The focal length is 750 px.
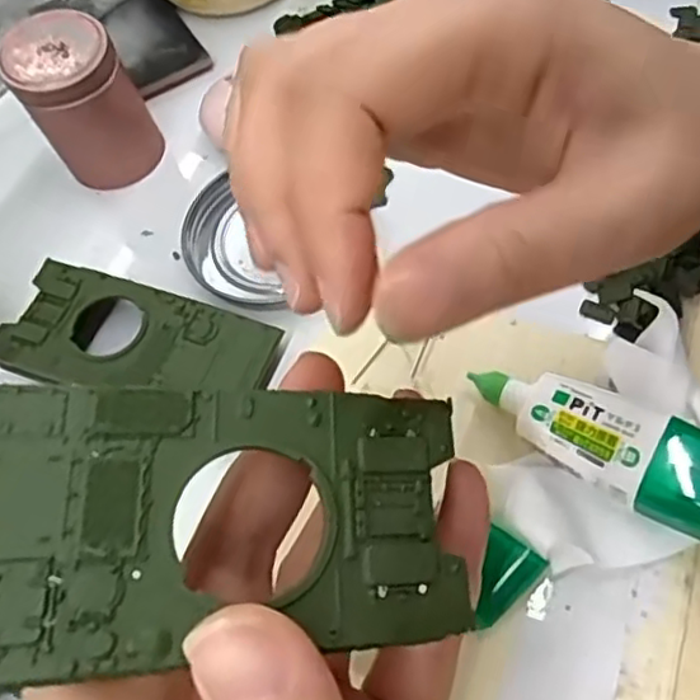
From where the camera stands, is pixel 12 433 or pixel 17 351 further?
pixel 17 351

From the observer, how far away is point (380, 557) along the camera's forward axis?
0.470 ft

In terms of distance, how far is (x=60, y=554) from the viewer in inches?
5.15

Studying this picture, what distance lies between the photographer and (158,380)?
0.296 meters

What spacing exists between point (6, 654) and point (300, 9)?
363 millimetres

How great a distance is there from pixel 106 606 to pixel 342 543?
0.127 ft

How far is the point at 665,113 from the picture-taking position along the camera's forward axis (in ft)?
0.468

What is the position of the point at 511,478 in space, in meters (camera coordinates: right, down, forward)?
(0.057, 0.044, 0.262)

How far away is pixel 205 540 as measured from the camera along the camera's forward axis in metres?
0.163

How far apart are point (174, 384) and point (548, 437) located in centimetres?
13.8

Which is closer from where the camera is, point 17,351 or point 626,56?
point 626,56

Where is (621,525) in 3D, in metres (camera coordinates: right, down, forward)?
(0.092, 0.059, 0.252)

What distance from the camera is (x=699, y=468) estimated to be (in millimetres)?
235

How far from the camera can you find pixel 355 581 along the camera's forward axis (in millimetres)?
141

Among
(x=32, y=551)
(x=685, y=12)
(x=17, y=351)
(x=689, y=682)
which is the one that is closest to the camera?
(x=32, y=551)

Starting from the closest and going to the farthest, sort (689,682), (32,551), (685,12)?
(32,551)
(689,682)
(685,12)

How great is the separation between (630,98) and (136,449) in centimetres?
11.4

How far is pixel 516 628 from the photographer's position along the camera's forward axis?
0.250 meters

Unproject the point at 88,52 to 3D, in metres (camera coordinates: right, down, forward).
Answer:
(-0.106, -0.123, 0.318)

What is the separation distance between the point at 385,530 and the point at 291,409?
0.029 metres

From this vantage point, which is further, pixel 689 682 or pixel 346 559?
pixel 689 682

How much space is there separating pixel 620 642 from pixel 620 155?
167 millimetres

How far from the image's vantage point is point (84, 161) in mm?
359
